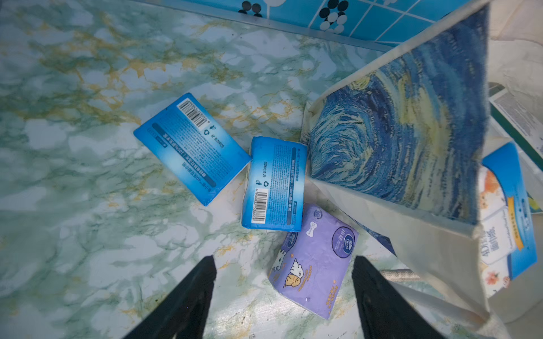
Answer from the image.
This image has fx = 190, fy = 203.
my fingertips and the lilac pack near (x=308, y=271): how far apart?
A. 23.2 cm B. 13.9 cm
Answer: A.
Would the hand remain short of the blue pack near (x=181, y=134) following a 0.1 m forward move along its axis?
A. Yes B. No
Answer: A.
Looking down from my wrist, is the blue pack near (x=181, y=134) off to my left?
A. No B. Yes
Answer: B.
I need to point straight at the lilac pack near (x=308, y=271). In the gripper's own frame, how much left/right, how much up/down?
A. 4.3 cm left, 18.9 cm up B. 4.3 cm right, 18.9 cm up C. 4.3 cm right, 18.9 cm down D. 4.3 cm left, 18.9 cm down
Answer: C.
